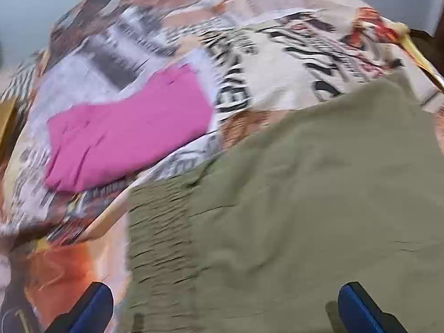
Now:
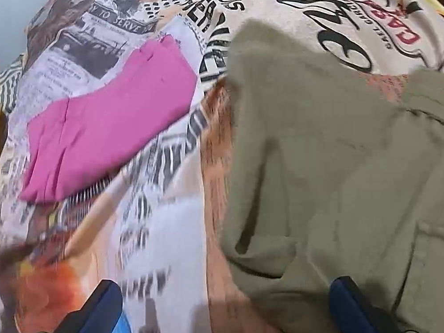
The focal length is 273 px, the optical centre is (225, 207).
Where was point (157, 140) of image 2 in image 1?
[176, 154]
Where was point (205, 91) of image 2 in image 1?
[220, 120]
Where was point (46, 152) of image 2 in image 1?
[70, 148]
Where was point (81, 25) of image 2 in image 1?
[106, 37]
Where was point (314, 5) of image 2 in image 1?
[312, 57]
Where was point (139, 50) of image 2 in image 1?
[161, 72]
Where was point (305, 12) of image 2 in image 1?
[304, 64]
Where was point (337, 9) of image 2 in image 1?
[331, 63]
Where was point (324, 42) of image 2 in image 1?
[316, 91]
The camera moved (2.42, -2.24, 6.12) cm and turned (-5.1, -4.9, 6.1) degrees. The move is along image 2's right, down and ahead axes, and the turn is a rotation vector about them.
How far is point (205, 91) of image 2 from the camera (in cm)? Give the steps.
In image 1: (220, 120)
Lens distortion: too large to triangulate
Depth: about 22.1 cm
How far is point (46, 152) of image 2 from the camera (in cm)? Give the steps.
In image 1: (70, 148)
Lens distortion: too large to triangulate
Depth: about 28.9 cm
